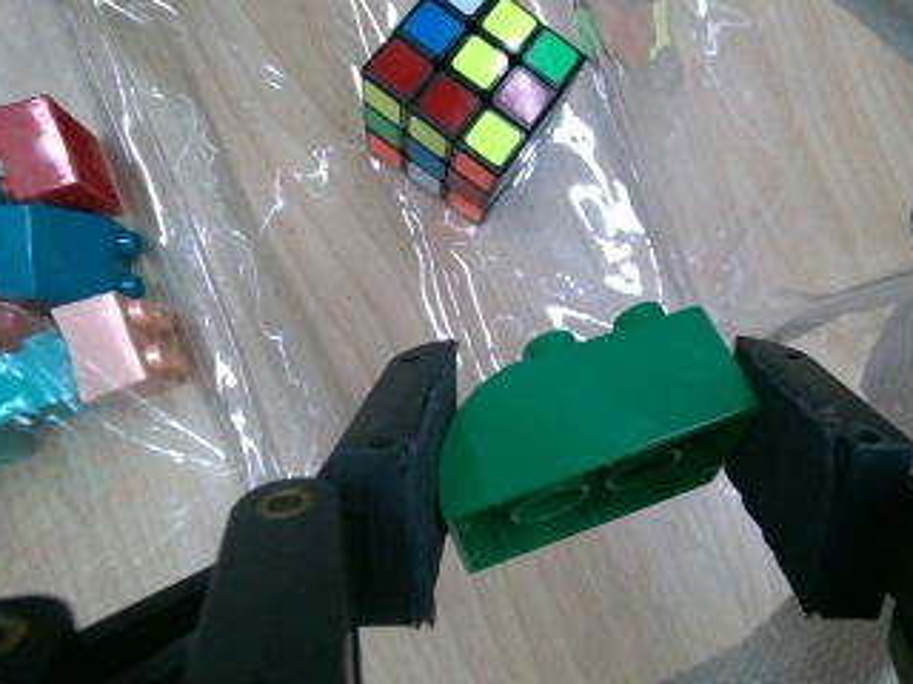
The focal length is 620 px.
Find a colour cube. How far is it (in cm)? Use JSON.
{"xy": [472, 72], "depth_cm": 20.4}
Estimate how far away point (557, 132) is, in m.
0.270
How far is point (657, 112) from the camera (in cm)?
28.2
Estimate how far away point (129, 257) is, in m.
0.223
